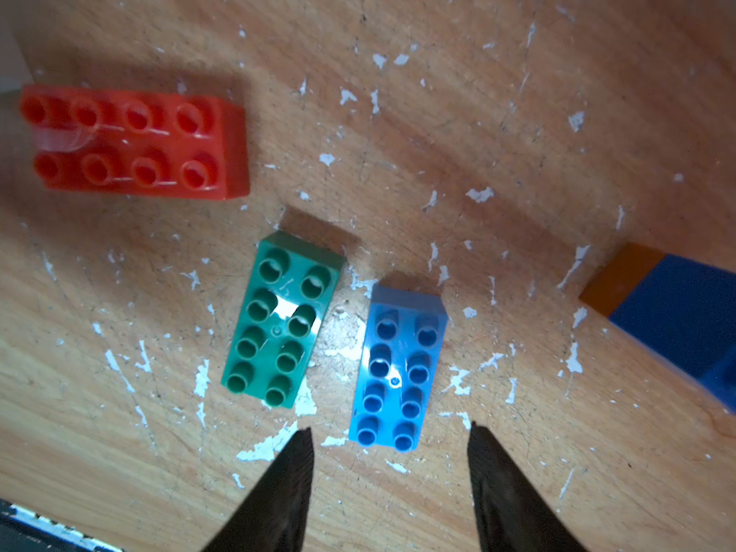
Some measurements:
Q: Determine whether the green brick at <278, 321> is within 100 mm of the end-effector fingertips.
A: Yes.
Q: Let me know the depth of the red brick at <135, 143>.
A: Approx. 105 mm.
Q: how much distance between gripper fingers and the light blue brick at <397, 368>
A: Approx. 36 mm.
Q: left or right of the jaws: the red brick at <135, 143>
A: Left.
